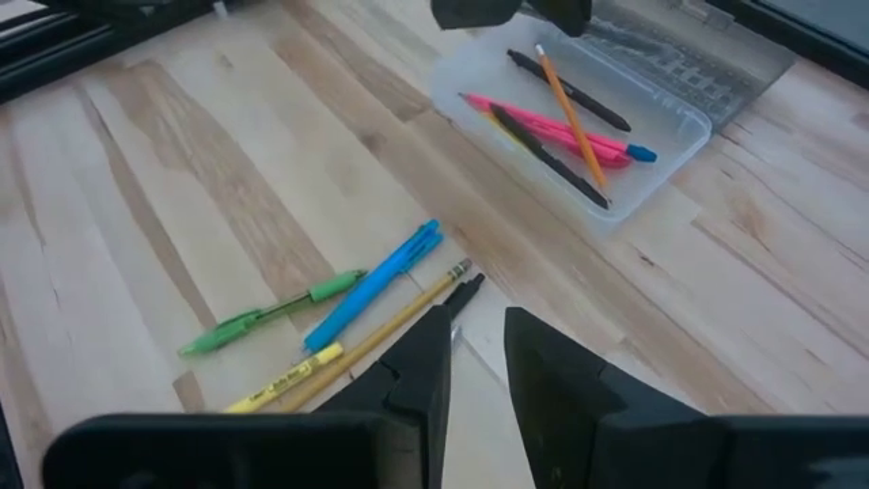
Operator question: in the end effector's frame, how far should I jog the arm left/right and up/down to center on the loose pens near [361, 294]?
6.3 centimeters to the left and 8.8 centimeters down
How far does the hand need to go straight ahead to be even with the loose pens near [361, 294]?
19.1 centimeters
